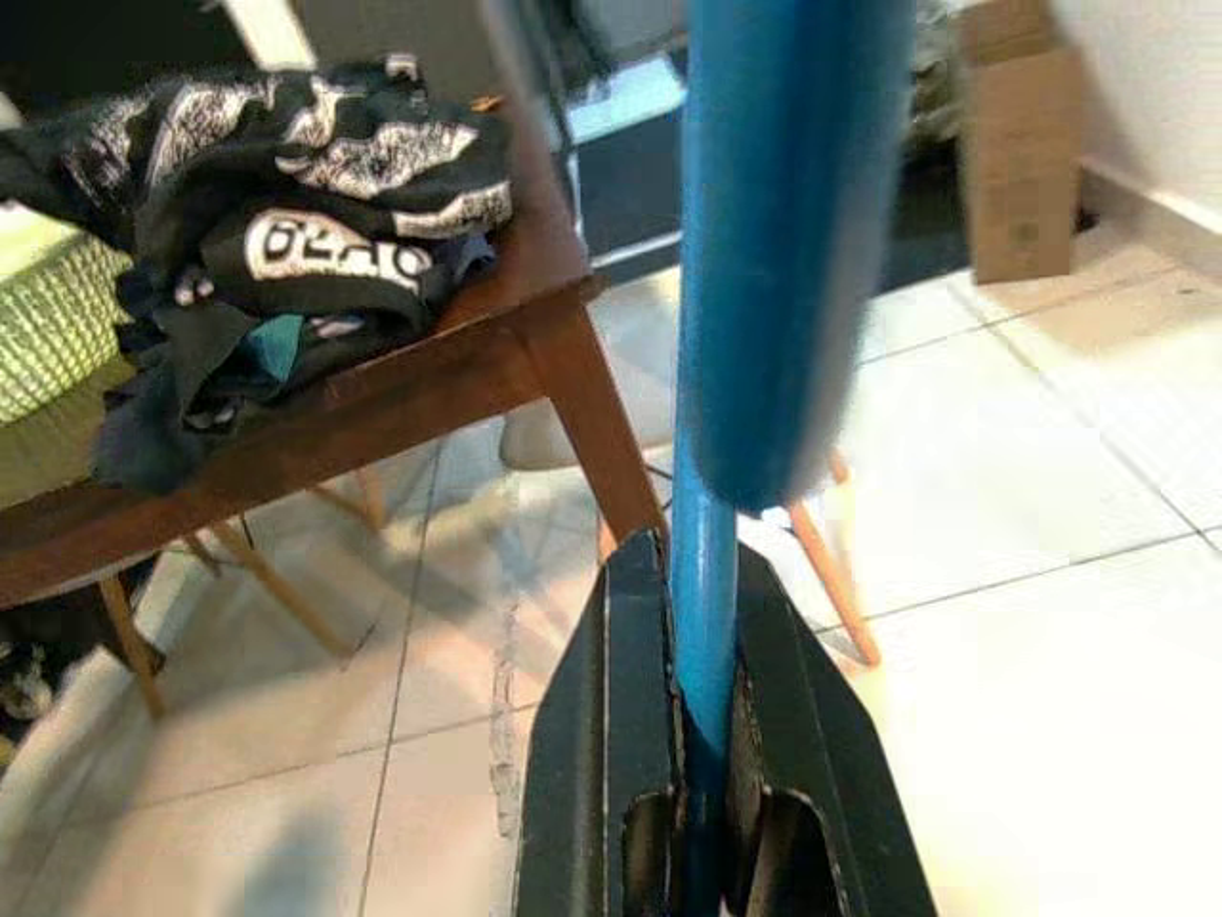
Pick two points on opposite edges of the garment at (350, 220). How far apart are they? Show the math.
Physical size: about 24.6 cm
Edges: (120, 300), (507, 167)
Size in the image = sqrt((507 - 120)^2 + (300 - 167)^2) = 409 px
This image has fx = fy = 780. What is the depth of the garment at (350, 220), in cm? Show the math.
Distance from the camera = focal length * physical size / size in the image = 780 * 24.6 / 409 = 46.9 cm
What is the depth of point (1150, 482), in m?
1.002
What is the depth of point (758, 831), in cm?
6.6
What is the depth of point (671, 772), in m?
0.065
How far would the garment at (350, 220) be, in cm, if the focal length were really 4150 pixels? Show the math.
Distance from the camera = focal length * physical size / size in the image = 4150 * 24.6 / 409 = 249.6 cm
